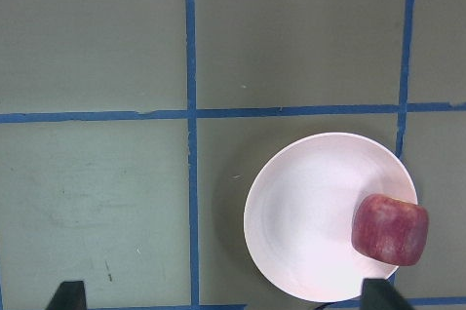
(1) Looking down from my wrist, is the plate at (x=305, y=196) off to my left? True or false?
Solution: False.
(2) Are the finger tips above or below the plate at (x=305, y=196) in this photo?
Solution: Below.
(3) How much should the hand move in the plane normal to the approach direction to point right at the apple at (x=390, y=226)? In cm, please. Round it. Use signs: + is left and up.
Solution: -19, -7
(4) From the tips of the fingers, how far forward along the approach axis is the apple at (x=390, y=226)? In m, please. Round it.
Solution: 0.31
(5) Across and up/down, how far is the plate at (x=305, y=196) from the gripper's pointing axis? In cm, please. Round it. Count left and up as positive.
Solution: -12, -6
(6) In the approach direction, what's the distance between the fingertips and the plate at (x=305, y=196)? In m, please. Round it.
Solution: 0.37
